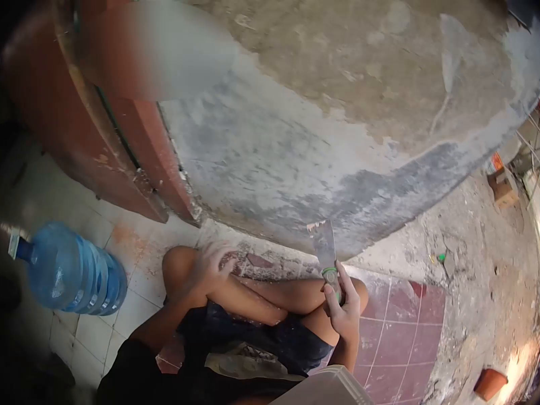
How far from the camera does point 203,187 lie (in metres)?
0.578

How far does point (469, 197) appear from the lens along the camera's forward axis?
1.033m

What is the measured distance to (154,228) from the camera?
751mm

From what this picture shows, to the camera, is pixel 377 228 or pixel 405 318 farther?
pixel 405 318

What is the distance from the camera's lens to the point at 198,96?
0.297m

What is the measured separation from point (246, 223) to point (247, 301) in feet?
0.839

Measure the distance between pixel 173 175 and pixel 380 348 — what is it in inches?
37.71

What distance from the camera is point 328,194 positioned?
40.7cm

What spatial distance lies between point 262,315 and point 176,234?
0.446 metres

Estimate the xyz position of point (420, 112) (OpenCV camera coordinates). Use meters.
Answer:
(0.184, -0.112, 0.188)

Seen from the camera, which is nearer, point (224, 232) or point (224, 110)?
point (224, 110)

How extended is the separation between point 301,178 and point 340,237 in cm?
25.0

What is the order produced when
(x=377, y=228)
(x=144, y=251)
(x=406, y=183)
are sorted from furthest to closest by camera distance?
(x=144, y=251) → (x=377, y=228) → (x=406, y=183)

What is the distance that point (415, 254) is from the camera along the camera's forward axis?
0.818m

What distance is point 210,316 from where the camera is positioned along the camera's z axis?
495mm

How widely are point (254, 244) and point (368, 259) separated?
48.9 cm

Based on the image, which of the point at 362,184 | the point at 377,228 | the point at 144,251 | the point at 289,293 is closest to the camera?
the point at 362,184

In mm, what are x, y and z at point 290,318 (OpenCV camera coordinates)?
(60, 364, 579)

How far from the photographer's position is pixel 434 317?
0.630 meters

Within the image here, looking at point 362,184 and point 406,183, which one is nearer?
point 406,183

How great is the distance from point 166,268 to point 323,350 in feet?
1.641

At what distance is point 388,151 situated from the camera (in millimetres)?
263

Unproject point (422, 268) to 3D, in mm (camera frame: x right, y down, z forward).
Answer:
(748, 326, 780)
